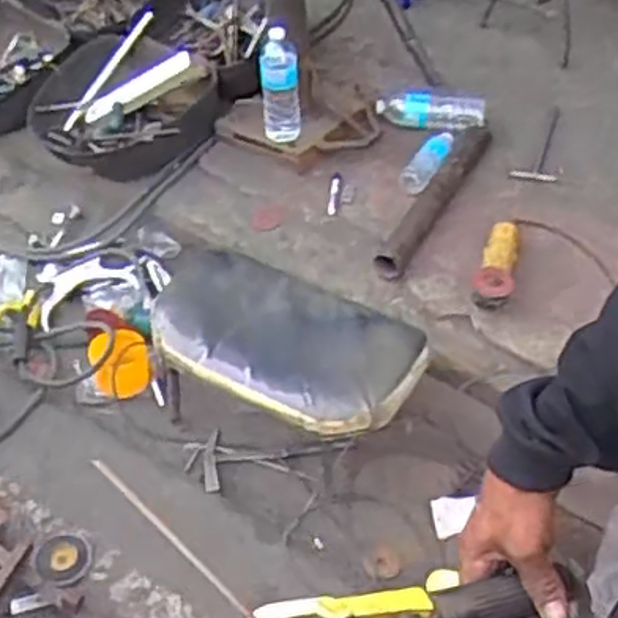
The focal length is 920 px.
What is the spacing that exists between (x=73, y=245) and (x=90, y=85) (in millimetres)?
403

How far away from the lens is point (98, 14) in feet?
9.01

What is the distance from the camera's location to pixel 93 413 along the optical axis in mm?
1858

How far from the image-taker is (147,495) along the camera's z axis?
1.70 metres

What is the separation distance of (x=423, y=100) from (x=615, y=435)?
190.2 centimetres

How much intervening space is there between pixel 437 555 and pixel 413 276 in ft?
2.00

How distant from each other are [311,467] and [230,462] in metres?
0.16

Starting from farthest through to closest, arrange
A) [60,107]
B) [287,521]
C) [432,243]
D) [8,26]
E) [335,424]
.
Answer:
[8,26]
[60,107]
[432,243]
[287,521]
[335,424]

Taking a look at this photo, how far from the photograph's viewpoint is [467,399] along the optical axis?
1795mm

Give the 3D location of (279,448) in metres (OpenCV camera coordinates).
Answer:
(-0.058, 0.276, 1.807)

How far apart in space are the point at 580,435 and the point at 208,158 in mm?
1744

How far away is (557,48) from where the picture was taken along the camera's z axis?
259.2cm

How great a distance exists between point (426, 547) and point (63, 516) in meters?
0.65

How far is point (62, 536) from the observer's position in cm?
158.1

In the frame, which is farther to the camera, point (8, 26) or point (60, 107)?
point (8, 26)

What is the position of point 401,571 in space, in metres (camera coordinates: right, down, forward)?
(0.160, 0.457, 1.589)

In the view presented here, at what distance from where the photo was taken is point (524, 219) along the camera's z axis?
2.10 metres

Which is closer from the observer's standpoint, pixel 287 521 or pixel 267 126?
pixel 287 521

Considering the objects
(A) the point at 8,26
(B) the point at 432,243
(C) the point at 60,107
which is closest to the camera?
(B) the point at 432,243

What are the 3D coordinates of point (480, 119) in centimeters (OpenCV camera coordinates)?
(42.6, -47.3, 232.3)

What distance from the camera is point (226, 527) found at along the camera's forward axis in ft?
5.37

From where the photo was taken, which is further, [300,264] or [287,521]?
[300,264]

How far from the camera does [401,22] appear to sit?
2.74m
